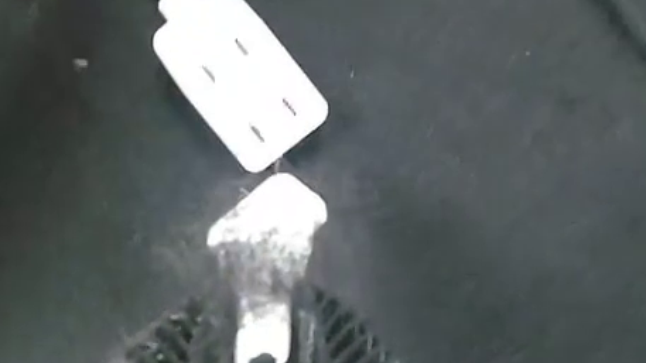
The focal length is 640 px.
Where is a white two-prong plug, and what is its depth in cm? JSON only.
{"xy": [266, 243], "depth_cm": 11.5}
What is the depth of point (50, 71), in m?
0.195
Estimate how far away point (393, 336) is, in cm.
21.8
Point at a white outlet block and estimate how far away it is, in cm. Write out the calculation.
Pixel: (238, 74)
Edge pixels: (189, 102), (273, 35)
Size in pixels = sqrt((273 - 189)**2 + (102 - 35)**2) = 107 px
Real size ~ 3.1 cm
Distance = focal length * real size / size in pixels = 640 * 3.1 / 107 = 18.5 cm
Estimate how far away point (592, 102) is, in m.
0.206
